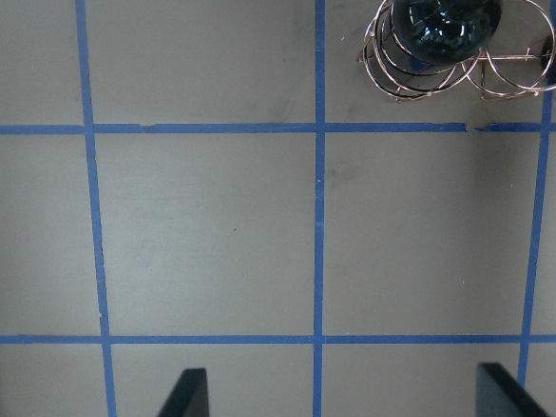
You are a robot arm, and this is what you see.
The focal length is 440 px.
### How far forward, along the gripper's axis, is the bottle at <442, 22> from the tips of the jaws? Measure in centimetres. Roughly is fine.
13 centimetres from the fingertips.

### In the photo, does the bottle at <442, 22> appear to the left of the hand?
no

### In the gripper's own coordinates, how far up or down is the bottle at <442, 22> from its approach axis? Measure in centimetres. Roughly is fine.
Go 17 centimetres up.

